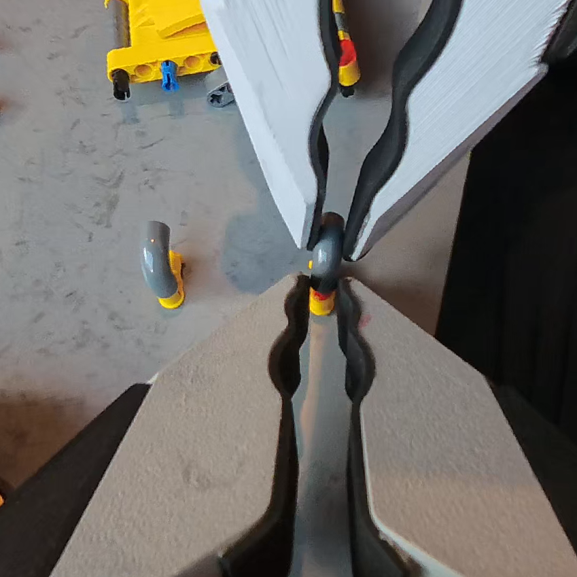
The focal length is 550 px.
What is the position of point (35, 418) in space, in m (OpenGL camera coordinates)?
(-0.071, -0.037, -0.157)

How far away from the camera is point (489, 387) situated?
0.091m

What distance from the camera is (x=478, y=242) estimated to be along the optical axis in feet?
0.883

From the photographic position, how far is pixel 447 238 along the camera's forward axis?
17.1cm

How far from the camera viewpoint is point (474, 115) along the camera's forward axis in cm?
10.9

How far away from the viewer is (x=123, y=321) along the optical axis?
0.167m

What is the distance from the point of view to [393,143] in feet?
0.386

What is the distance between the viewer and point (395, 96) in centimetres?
11.2

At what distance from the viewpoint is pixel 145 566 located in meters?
0.065

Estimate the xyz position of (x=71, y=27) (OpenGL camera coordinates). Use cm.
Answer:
(-7.7, 9.3, -21.2)

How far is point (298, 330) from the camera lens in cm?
12.0

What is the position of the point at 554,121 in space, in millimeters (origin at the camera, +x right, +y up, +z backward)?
(140, 86, -285)
